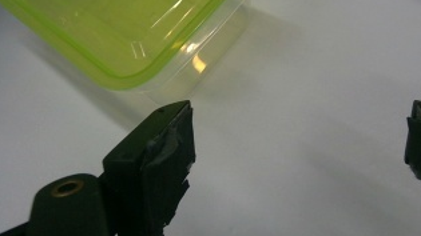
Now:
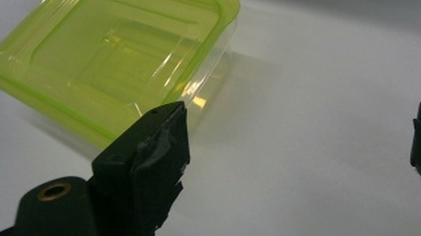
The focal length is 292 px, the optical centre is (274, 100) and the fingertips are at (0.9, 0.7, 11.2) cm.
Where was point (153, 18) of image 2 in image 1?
out of view
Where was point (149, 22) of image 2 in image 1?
out of view
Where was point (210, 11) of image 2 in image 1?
out of view
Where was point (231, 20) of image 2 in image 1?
out of view
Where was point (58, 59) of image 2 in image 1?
out of view
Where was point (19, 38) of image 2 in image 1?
out of view
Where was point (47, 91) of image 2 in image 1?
[53, 17]
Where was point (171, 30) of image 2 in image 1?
out of view
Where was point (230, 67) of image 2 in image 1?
[246, 22]
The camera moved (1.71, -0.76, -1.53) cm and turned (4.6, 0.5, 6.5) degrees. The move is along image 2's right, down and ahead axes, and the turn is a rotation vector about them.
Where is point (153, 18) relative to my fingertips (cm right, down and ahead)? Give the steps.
Same point in image 1: out of view, so can't triangulate
Depth by eye: about 20.5 cm
Right of the camera: about -8.6 cm
Down from the camera: about -5.9 cm
Offset = (right, down, depth) - fingertips = (-8.6, -5.9, 20.5) - (0.9, 0.7, 11.2) = (-9.5, -6.6, 9.3) cm
Between the fingers? no
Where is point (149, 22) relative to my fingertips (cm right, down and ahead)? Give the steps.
Same point in image 1: out of view, so can't triangulate
Depth by eye: about 20.5 cm
Right of the camera: about -8.9 cm
Down from the camera: about -5.6 cm
Offset = (right, down, depth) - fingertips = (-8.9, -5.6, 20.5) - (0.9, 0.7, 11.2) = (-9.8, -6.3, 9.3) cm
Between the fingers? no
